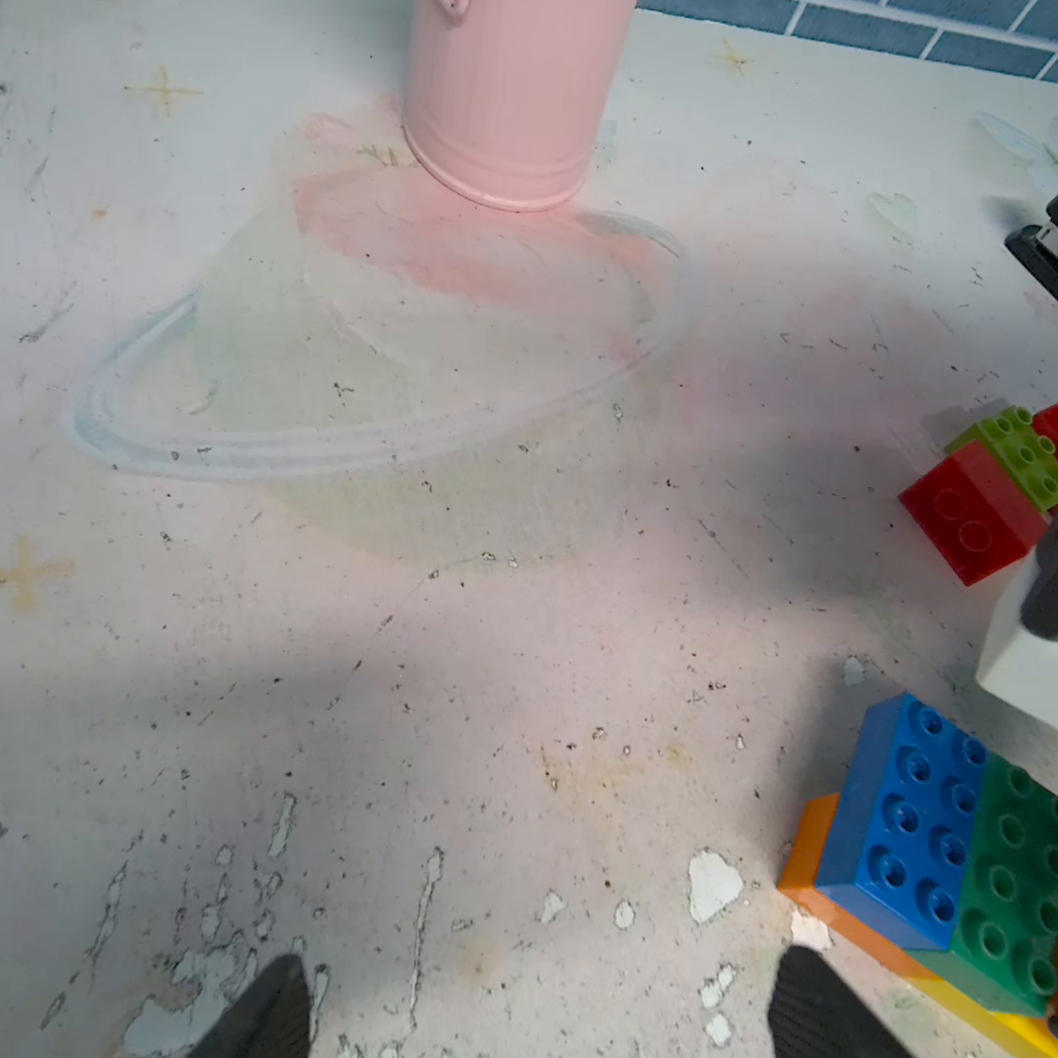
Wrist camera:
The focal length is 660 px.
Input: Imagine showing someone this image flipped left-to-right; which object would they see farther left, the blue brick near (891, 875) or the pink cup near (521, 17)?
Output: The blue brick.
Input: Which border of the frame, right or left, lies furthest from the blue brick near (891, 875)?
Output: Left.
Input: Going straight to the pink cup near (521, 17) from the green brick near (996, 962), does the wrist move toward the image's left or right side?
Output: Left.
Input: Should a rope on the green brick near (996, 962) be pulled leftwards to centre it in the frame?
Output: Yes.
